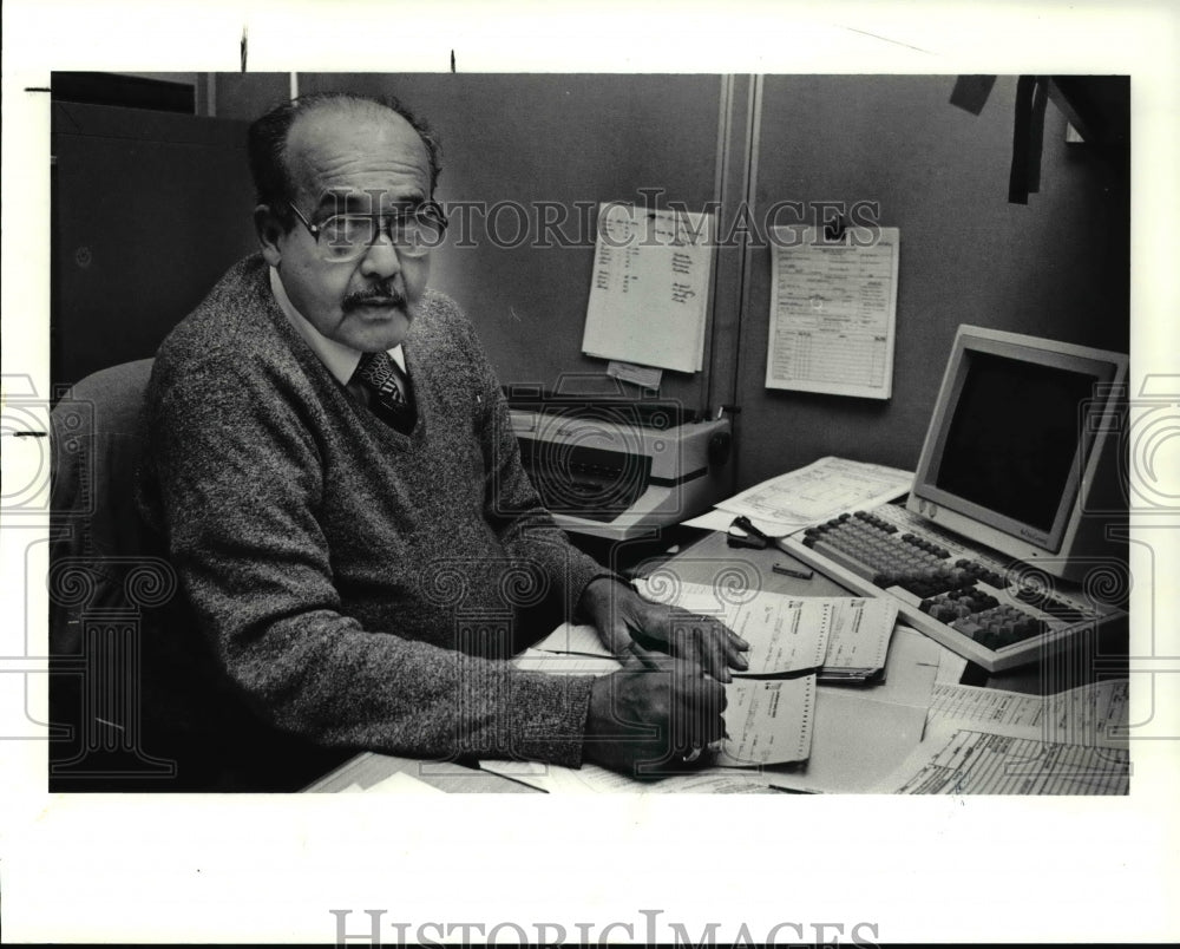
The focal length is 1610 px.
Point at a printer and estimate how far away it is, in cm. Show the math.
Position in the image: (621, 462)
Opposite edges: (522, 447), (727, 478)
Apparent size = √((727 − 522)² + (478 − 447)²) = 207 px
Actual size ≈ 30.0 cm
Distance from the camera = focal length × actual size ÷ apparent size = 1610 × 30.0 ÷ 207 = 233.3 cm
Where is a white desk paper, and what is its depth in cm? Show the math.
Position in the image: (817, 495)
Opposite edges: (718, 506), (911, 473)
Apparent size = √((911 − 718)² + (506 − 473)²) = 196 px
Actual size ≈ 30.2 cm
Distance from the camera = focal length × actual size ÷ apparent size = 1610 × 30.2 ÷ 196 = 248.1 cm
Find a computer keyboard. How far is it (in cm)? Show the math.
Position in the image: (951, 587)
Opposite edges: (791, 535), (1119, 617)
Apparent size = √((1119 − 791)² + (617 − 535)²) = 338 px
Actual size ≈ 47.5 cm
Distance from the camera = focal length × actual size ÷ apparent size = 1610 × 47.5 ÷ 338 = 226.3 cm
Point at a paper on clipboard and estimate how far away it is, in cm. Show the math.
Position in the image: (833, 312)
Opposite edges: (830, 393), (846, 228)
Apparent size = √((846 − 830)² + (393 − 228)²) = 166 px
Actual size ≈ 24.7 cm
Distance from the camera = focal length × actual size ÷ apparent size = 1610 × 24.7 ÷ 166 = 239.6 cm
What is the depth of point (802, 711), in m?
2.076
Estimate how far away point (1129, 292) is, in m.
2.217
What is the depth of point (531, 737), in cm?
201.5
